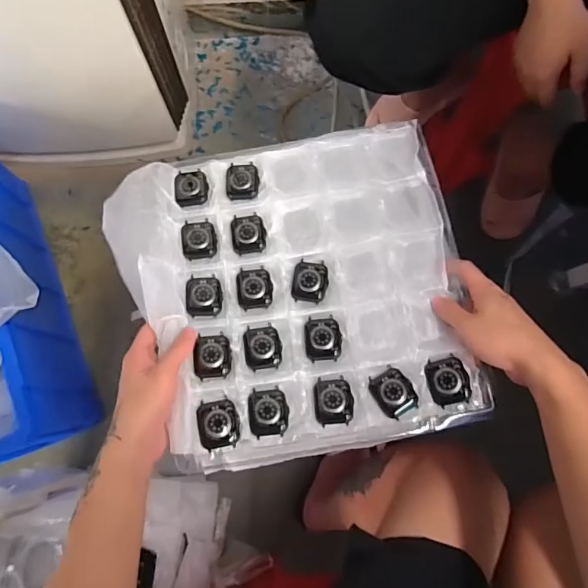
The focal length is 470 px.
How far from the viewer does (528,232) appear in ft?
3.24

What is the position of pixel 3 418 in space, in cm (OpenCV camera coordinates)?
(-46.1, 19.7, 73.8)

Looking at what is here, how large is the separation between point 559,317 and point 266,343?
799mm

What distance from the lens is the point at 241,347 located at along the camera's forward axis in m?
0.48

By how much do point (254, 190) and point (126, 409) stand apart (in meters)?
0.27

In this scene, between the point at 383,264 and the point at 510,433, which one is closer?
the point at 383,264

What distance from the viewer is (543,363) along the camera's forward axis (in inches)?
15.13

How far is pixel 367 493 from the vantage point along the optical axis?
612mm

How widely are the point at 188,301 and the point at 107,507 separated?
200 mm

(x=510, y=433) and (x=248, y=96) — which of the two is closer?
(x=510, y=433)

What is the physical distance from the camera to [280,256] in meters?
0.51

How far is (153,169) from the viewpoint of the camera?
0.52 meters

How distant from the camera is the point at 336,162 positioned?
0.53 meters

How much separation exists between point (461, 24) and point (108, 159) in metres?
0.75

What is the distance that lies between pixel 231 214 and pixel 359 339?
198 millimetres

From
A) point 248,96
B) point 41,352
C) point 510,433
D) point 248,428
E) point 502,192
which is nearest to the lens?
point 248,428

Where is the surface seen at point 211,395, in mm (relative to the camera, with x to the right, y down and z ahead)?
(-80, 98, 450)

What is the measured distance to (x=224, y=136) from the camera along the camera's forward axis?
105.3cm

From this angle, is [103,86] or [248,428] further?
[103,86]

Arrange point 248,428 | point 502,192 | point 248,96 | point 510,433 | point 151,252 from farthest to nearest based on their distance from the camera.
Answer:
point 248,96 > point 502,192 > point 510,433 > point 151,252 > point 248,428

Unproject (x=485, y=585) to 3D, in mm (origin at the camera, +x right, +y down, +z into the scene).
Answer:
(190, 289, 462)

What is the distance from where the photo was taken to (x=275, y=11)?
1044 mm

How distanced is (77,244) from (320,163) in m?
0.70
